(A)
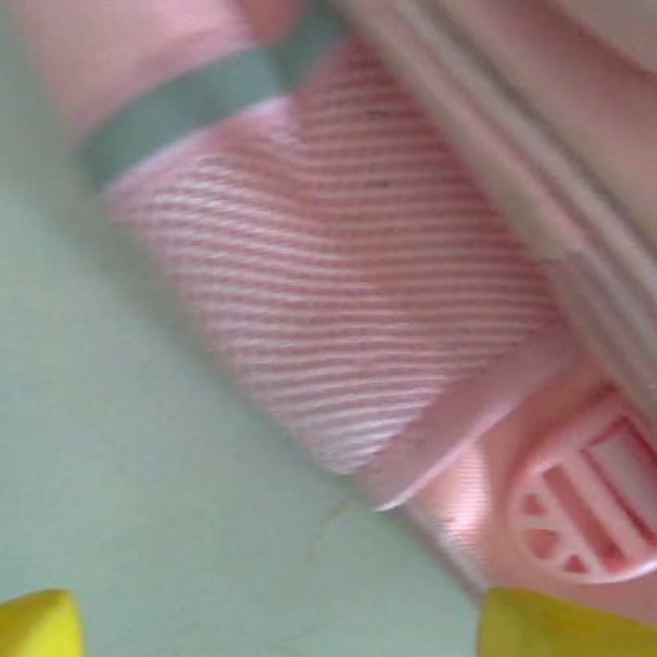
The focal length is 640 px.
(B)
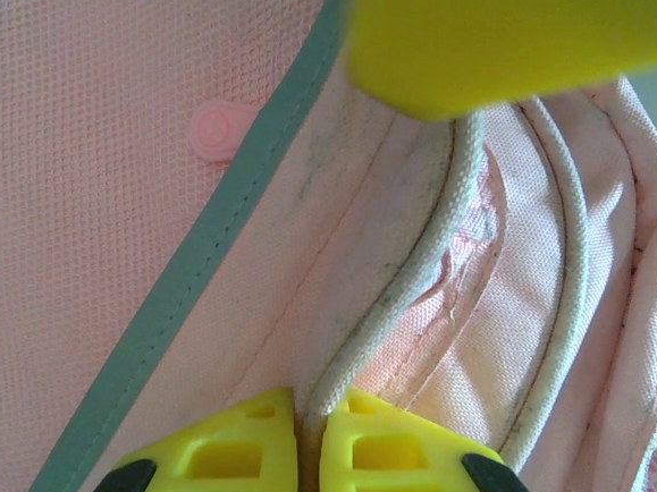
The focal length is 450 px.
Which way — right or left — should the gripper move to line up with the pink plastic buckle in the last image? left
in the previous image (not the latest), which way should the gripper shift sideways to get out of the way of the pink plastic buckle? left
